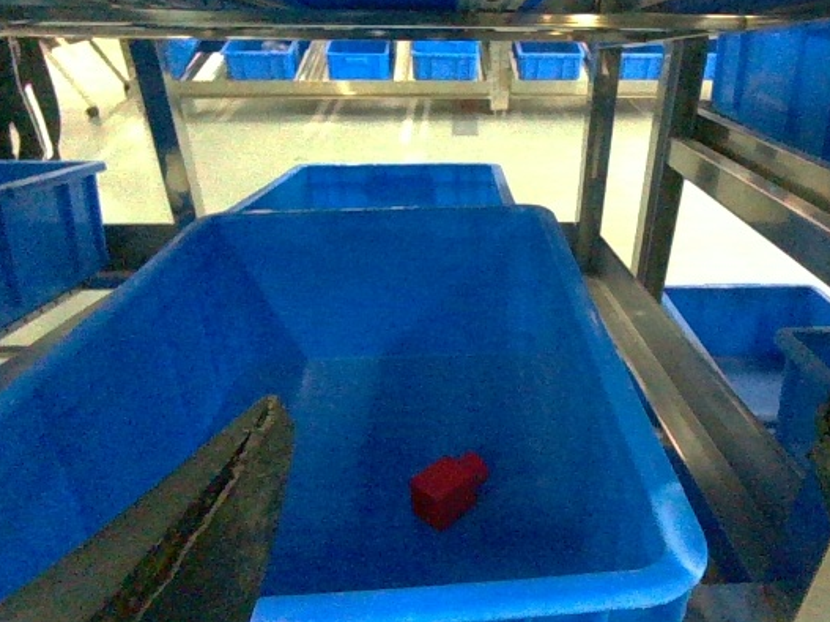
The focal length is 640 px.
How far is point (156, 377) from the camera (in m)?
0.468
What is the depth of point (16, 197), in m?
0.816
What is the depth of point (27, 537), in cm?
32.8
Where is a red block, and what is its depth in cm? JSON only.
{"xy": [451, 488], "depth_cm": 45.7}
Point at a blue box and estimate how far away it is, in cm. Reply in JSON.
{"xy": [142, 388], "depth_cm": 44.7}
